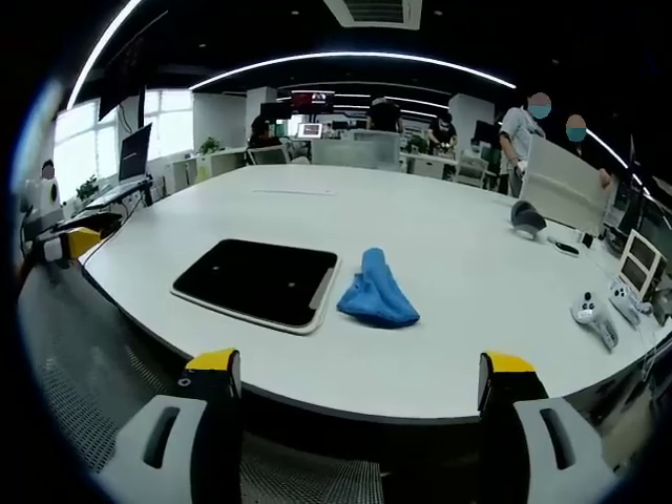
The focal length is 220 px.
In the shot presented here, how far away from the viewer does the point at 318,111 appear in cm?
262.6

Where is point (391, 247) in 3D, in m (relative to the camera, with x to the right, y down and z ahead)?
(0.076, -0.014, 0.392)

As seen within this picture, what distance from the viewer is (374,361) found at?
0.193 m

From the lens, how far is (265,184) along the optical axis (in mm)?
799

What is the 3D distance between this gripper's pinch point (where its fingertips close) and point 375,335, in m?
0.100

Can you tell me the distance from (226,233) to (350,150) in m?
1.141

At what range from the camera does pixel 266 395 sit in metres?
0.157

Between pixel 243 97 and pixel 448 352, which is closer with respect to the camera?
pixel 448 352

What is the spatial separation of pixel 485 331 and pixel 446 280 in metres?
0.106

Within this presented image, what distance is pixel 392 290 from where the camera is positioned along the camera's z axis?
248 mm

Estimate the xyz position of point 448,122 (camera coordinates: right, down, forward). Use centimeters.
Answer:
(182.9, -243.1, 322.0)

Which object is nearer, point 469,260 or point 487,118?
point 469,260

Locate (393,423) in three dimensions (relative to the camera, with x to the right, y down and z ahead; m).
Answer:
(0.037, 0.140, 0.142)

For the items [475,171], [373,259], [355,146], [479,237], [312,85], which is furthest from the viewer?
[312,85]

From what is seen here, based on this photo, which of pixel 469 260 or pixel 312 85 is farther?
pixel 312 85

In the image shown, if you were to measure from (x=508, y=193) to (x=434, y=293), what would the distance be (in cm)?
131.9

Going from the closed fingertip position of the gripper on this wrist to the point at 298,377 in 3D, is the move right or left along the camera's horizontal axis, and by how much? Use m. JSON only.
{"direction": "left", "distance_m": 0.056}

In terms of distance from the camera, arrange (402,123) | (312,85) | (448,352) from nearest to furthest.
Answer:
(448,352)
(402,123)
(312,85)

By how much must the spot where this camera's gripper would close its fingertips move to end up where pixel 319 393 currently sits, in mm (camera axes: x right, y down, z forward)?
(-36, 62, 33)

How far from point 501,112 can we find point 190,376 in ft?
21.693

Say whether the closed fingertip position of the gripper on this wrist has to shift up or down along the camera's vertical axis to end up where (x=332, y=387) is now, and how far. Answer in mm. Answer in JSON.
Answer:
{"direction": "down", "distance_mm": 59}

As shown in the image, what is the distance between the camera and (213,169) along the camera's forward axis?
3.281 metres

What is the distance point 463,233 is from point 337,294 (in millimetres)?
365

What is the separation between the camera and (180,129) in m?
3.445

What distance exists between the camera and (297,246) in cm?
37.7

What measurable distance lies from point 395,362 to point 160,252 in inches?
18.33

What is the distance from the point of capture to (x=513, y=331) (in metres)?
0.217
